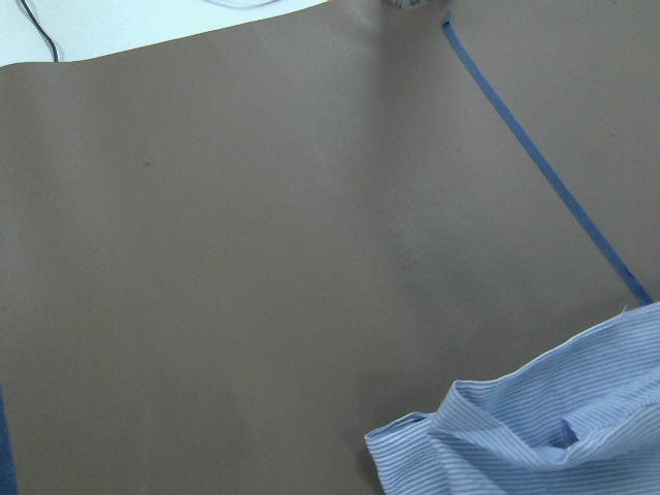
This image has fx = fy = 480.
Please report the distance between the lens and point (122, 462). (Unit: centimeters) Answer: 26.2 centimeters
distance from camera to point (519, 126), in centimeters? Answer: 38.6 centimeters
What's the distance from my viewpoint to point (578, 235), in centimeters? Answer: 34.5 centimeters
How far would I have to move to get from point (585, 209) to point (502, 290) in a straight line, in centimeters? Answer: 9.8 centimeters
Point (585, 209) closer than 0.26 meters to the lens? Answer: no
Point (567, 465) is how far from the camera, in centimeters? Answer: 26.8 centimeters
